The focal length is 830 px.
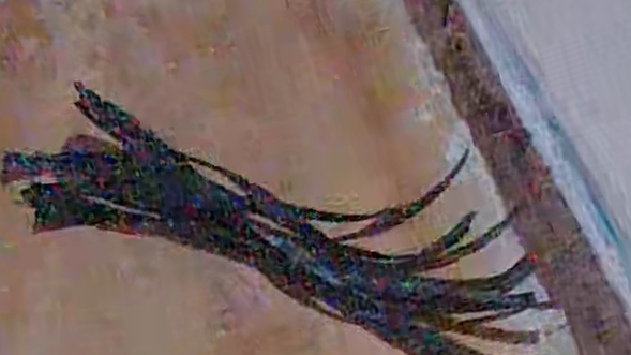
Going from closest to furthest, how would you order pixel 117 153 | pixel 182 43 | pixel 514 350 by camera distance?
pixel 514 350
pixel 117 153
pixel 182 43

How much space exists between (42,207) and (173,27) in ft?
0.791

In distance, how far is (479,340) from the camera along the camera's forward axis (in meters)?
0.487

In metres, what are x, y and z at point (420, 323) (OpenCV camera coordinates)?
(0.063, 0.087, 0.493)

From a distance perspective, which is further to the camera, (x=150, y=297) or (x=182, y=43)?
(x=182, y=43)

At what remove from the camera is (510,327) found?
19.18 inches

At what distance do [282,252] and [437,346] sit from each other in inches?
4.34

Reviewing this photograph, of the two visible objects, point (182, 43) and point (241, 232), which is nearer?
point (241, 232)

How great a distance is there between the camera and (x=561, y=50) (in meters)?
0.778

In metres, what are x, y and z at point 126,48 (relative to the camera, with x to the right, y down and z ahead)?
(-0.157, -0.107, 0.692)

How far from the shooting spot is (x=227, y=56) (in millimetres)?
705

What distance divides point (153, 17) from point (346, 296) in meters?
0.320

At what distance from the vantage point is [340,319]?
497 mm

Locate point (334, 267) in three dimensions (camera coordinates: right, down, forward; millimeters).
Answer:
(12, 56, 510)

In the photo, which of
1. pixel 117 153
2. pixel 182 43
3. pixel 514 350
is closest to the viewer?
pixel 514 350

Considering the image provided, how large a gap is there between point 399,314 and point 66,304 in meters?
0.199

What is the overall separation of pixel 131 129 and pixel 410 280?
0.208 metres

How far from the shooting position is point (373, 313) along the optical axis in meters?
0.497

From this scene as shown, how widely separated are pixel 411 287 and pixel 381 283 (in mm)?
18

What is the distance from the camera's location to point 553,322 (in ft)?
1.582

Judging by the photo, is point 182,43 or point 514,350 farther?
point 182,43

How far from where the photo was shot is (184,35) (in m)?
0.703

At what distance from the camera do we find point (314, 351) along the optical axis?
48.8 cm
